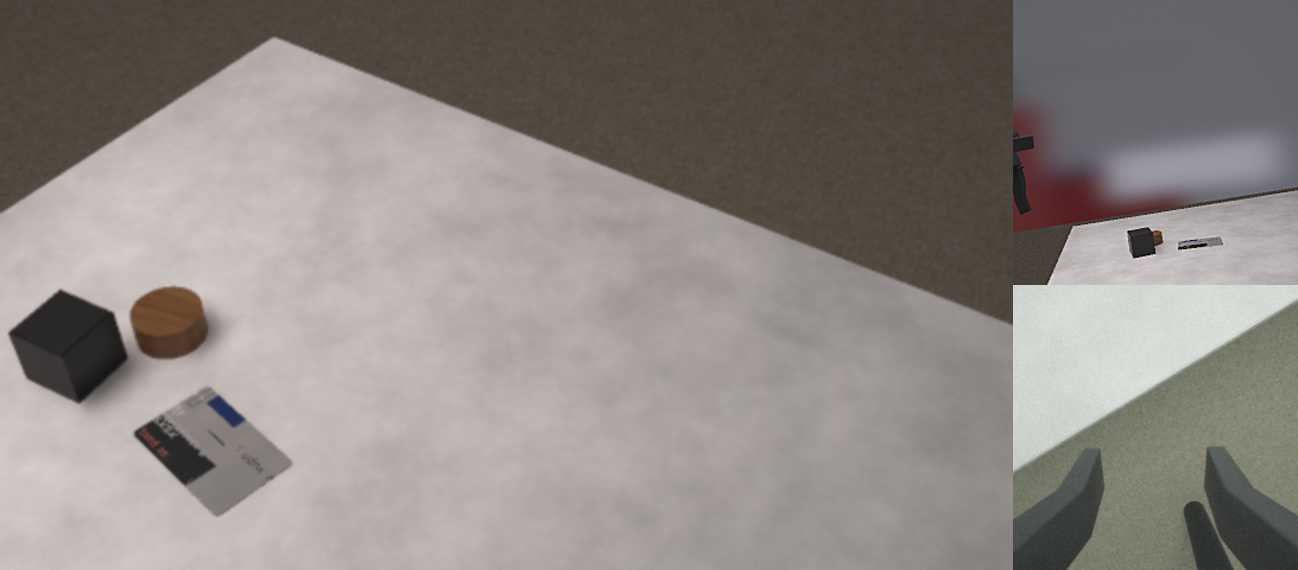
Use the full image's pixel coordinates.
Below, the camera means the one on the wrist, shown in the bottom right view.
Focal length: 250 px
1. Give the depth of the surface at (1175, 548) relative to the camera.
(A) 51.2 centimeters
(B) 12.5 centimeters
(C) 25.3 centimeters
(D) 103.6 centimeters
D
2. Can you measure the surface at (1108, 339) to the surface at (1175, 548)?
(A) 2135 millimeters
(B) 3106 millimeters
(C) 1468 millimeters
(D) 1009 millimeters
D
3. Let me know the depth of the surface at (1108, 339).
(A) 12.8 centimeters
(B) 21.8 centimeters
B
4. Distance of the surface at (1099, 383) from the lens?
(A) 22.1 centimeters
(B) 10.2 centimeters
A
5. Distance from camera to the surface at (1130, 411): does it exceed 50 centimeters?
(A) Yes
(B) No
A
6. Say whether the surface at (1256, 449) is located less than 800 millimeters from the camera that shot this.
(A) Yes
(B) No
B
